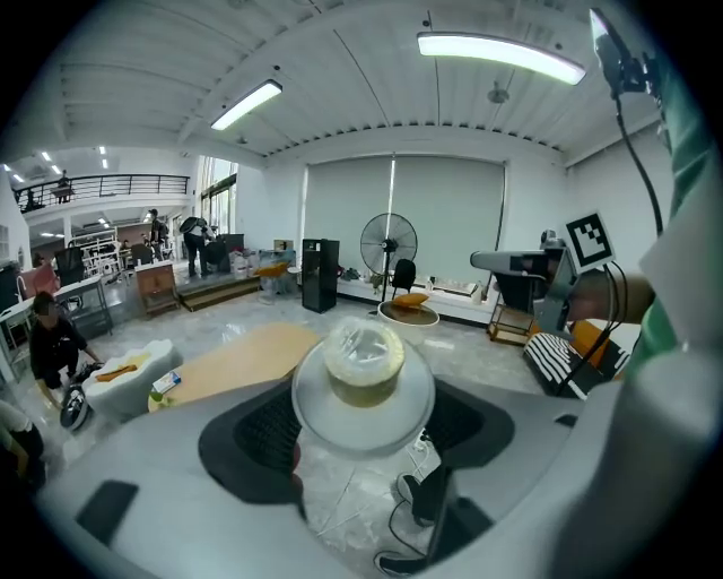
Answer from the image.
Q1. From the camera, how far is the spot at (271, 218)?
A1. 353.0 centimetres.

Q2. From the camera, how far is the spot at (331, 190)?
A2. 304.2 centimetres.

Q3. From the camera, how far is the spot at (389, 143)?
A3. 230.1 centimetres.

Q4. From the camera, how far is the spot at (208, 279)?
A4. 290.0 centimetres.

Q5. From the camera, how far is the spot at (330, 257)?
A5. 246.4 centimetres.

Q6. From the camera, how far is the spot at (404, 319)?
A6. 158.9 centimetres.

